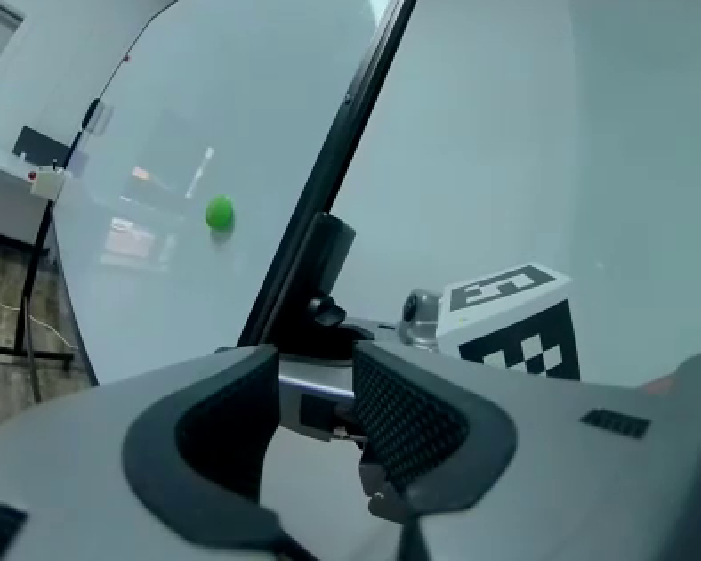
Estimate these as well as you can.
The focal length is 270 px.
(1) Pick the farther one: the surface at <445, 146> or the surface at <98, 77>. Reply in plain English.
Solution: The surface at <98, 77> lies farther out.
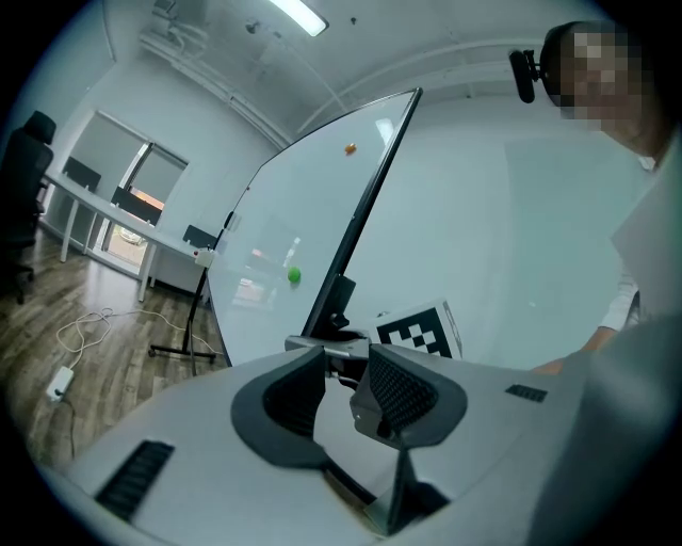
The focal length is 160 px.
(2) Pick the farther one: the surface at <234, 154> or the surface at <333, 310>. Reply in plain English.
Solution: The surface at <234, 154> lies farther out.
